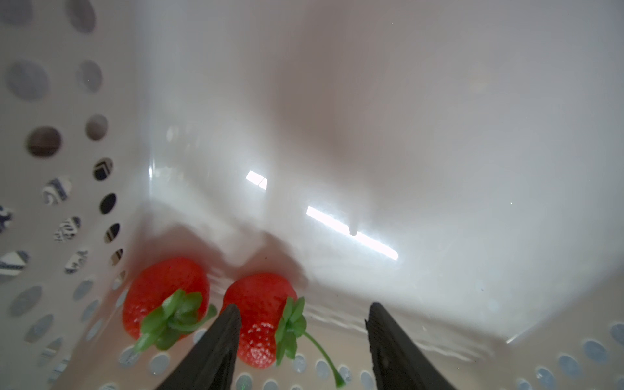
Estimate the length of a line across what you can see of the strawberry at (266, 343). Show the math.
Actual span ≈ 3.5 cm
Edges: (239, 357), (306, 325)
Span in the image = √((306 - 239)² + (357 - 325)²) = 74 px
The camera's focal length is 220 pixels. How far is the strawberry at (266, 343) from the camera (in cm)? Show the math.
Distance from the camera = focal length · actual span / span in the image = 220 · 3.5 / 74 = 10.4 cm
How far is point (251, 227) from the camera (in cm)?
11.4
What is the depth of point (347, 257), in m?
0.12
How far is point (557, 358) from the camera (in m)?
0.12
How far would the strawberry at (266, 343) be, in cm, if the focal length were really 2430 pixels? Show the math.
Distance from the camera = focal length · actual span / span in the image = 2430 · 3.5 / 74 = 114.9 cm
